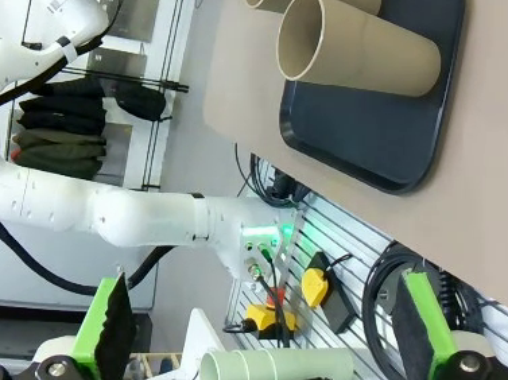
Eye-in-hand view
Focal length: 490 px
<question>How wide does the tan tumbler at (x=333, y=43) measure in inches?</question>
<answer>2.8</answer>
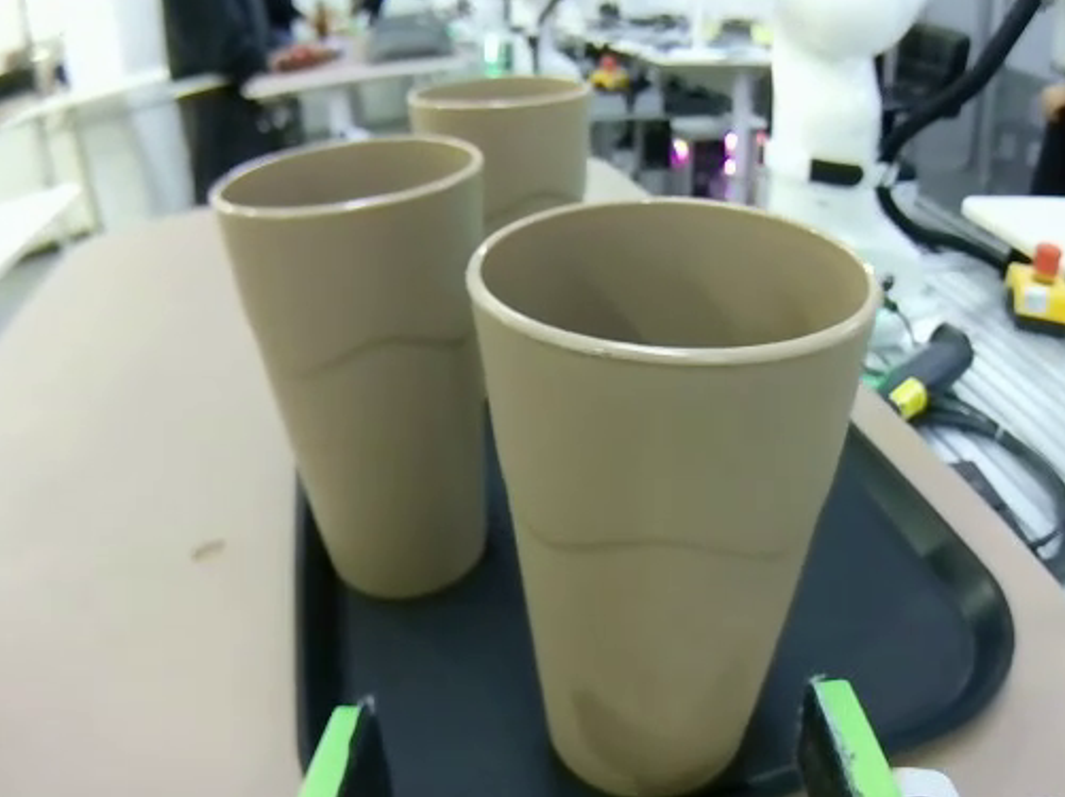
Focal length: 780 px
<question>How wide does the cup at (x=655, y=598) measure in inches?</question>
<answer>2.8</answer>
